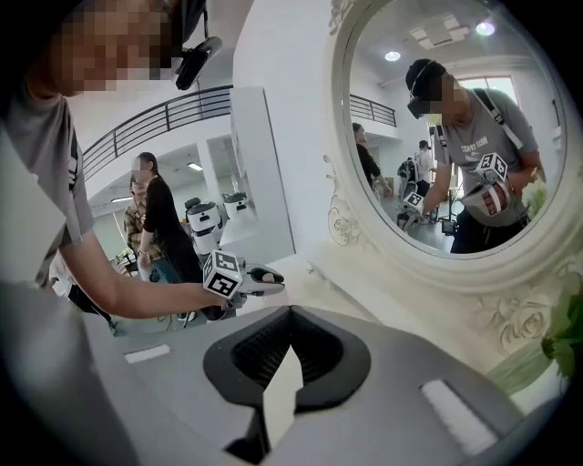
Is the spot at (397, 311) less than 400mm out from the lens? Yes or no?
Yes.
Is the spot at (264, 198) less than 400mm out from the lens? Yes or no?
No.
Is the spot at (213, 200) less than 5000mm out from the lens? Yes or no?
Yes.
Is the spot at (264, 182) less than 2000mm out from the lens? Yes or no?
Yes.
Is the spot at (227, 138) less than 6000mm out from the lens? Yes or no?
Yes.
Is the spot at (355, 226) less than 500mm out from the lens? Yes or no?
Yes.
